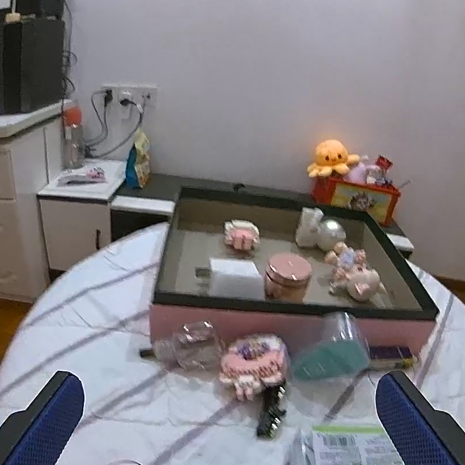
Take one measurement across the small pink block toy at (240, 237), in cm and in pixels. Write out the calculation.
Physical size: about 4.4 cm
Opposite edges: (224, 237), (259, 237)
Size in the image = 259 - 224 = 35 px
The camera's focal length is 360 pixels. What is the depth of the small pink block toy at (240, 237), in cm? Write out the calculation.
Distance = focal length * physical size / size in the image = 360 * 4.4 / 35 = 45.3 cm
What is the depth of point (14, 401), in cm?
22.8
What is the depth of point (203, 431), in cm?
24.0
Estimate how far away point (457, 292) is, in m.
1.76
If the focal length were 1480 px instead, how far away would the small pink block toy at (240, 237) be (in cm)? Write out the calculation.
Distance = focal length * physical size / size in the image = 1480 * 4.4 / 35 = 186.1 cm
